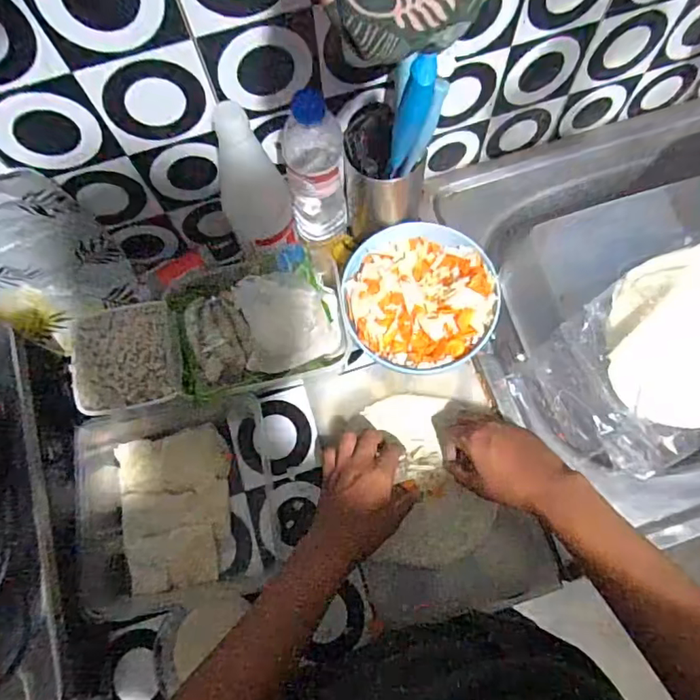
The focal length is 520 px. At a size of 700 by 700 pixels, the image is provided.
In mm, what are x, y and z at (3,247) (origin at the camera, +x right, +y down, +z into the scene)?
(-383, -114, 577)

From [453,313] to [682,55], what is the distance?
0.43 metres

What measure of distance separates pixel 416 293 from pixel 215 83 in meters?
0.28

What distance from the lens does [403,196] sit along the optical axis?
0.59 metres

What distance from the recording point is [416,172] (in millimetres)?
581

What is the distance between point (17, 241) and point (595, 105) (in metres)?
0.72

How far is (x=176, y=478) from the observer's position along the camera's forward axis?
0.58 meters

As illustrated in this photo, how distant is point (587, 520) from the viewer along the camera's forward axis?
434mm

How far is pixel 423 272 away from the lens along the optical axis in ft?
1.98

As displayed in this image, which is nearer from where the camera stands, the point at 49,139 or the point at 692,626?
the point at 692,626

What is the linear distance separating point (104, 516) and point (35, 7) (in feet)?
1.54

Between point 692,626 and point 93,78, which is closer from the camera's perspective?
point 692,626

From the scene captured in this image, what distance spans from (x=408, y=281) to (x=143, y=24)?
337 mm

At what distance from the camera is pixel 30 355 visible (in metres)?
0.56

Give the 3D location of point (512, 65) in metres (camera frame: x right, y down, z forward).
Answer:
(0.175, -0.305, 0.561)

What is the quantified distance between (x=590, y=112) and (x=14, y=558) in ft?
2.74

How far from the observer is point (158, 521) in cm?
56.5

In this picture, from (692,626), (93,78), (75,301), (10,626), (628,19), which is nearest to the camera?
(692,626)

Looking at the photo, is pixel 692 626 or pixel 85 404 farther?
pixel 85 404

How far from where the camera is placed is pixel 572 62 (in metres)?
0.58

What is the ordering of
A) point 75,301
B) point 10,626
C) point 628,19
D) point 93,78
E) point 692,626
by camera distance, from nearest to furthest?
1. point 692,626
2. point 93,78
3. point 10,626
4. point 628,19
5. point 75,301

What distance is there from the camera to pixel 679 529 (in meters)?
0.56

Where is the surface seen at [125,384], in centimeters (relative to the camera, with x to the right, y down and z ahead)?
(-24.6, 3.8, 57.4)
